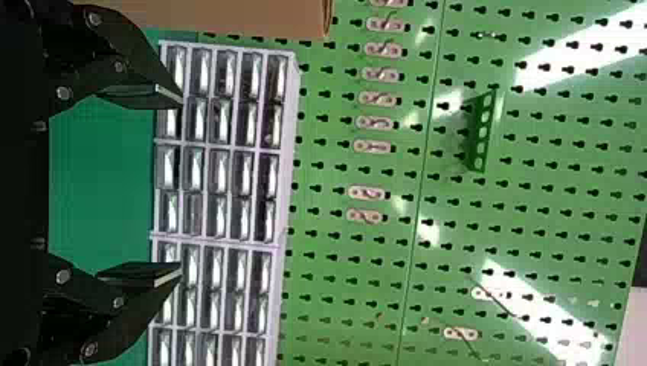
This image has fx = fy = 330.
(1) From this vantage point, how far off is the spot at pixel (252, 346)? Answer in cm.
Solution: 65.6 cm
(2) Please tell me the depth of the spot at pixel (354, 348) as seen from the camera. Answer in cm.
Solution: 82.9 cm
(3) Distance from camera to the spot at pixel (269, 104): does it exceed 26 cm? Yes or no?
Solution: yes
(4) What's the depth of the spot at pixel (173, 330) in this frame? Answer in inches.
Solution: 25.5 in
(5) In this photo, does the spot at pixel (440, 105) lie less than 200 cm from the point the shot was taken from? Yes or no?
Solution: yes
